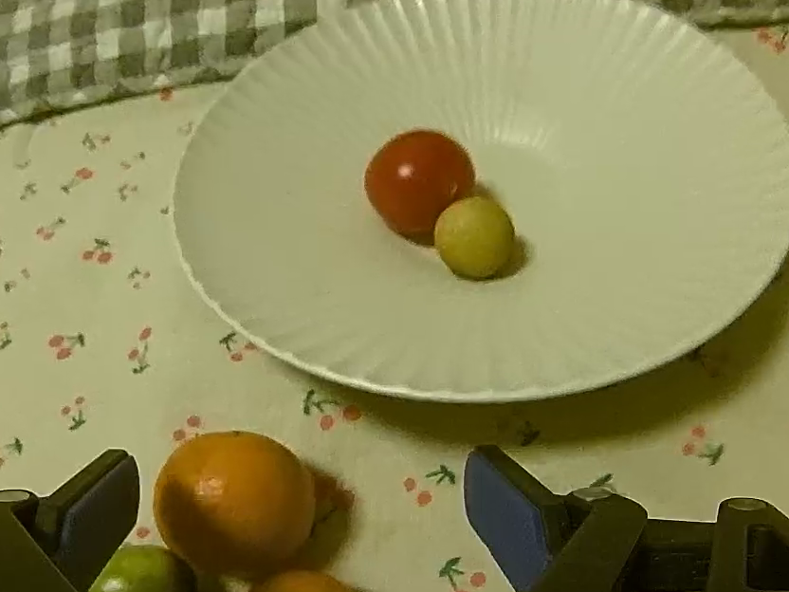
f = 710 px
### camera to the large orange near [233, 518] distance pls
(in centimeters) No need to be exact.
It's 16 cm away.

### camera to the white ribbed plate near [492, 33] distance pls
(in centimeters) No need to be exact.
It's 28 cm away.

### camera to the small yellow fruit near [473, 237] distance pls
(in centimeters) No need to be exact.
It's 21 cm away.

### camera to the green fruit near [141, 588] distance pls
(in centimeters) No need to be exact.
It's 17 cm away.

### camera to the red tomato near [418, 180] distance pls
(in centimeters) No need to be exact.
It's 23 cm away.

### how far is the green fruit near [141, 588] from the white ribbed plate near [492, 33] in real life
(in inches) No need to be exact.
Approximately 10 in.

